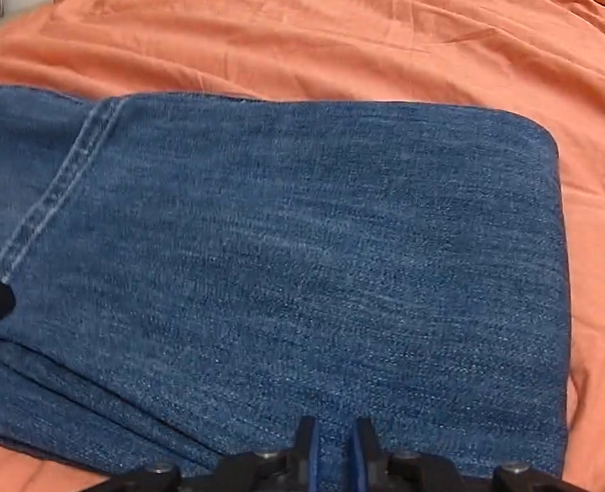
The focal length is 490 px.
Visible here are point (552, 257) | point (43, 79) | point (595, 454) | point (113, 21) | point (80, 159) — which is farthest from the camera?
point (113, 21)

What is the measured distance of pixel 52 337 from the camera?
17.6cm

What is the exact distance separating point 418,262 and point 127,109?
0.205 m

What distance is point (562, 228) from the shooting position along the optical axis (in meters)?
0.193

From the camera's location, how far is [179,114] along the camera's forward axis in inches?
10.95

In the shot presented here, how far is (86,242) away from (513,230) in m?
0.195

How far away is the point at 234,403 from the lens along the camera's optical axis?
15.1 centimetres

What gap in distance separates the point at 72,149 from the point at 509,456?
11.34 inches

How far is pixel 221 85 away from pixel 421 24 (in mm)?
218

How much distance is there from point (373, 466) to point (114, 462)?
0.093 m

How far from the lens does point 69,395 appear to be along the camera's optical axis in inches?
6.24

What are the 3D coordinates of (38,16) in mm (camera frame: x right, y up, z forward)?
(-470, 423, 713)

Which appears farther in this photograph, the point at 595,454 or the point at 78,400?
the point at 78,400

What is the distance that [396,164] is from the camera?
22.6 centimetres

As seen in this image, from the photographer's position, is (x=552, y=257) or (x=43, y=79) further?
(x=43, y=79)

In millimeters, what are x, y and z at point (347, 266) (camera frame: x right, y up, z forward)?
(18, -8, 196)

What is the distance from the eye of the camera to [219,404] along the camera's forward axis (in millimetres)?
150

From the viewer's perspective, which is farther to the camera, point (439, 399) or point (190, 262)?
point (190, 262)

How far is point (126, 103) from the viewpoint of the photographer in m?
0.290

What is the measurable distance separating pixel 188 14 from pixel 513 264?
0.462 m

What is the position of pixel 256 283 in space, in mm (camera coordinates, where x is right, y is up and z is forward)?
(-18, -15, 192)

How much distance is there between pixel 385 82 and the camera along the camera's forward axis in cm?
32.7

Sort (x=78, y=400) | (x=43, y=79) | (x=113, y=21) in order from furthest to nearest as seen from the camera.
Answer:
(x=113, y=21)
(x=43, y=79)
(x=78, y=400)
